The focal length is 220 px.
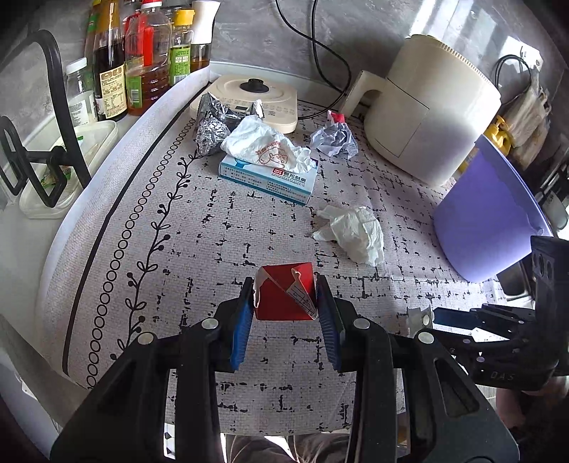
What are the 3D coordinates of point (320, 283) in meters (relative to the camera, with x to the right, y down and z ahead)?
(0.019, 0.029, 0.111)

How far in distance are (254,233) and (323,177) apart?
132 mm

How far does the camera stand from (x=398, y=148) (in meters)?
0.324

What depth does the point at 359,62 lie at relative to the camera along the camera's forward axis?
0.370 m

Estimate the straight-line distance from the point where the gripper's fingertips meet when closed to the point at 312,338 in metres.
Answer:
0.067

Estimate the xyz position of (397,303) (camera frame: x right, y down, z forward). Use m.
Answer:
(0.119, 0.078, 0.197)

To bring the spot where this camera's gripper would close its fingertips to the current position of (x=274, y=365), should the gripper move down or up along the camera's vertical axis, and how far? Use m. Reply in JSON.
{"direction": "down", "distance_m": 0.068}

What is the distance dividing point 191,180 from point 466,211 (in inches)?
13.61

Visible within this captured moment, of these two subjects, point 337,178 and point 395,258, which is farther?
point 337,178

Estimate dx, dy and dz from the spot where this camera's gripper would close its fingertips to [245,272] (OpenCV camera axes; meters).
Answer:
(-0.032, 0.002, 0.051)

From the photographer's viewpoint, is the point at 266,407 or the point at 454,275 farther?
the point at 454,275

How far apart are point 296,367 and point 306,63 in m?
0.535

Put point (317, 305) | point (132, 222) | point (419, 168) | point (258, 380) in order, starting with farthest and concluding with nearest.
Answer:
1. point (419, 168)
2. point (132, 222)
3. point (258, 380)
4. point (317, 305)

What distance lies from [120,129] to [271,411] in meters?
0.413

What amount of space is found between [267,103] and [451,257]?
1.234 feet

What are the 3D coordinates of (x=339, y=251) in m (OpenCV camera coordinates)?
(0.056, 0.024, 0.219)

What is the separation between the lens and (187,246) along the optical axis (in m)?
0.179

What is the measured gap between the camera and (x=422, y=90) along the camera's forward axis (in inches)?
9.36

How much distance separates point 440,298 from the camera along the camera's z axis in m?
0.215

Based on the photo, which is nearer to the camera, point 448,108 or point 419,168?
point 448,108

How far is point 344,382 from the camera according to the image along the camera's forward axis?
0.467ft

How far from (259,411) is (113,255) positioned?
0.178 meters

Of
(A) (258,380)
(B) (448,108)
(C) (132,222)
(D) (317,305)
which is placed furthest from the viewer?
(B) (448,108)

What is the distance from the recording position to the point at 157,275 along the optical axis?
6.22 inches

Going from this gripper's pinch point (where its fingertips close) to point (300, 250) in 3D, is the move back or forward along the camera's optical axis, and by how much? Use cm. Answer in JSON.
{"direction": "forward", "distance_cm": 7.7}

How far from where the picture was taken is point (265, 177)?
22.4 centimetres

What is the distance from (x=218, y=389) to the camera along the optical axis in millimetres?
121
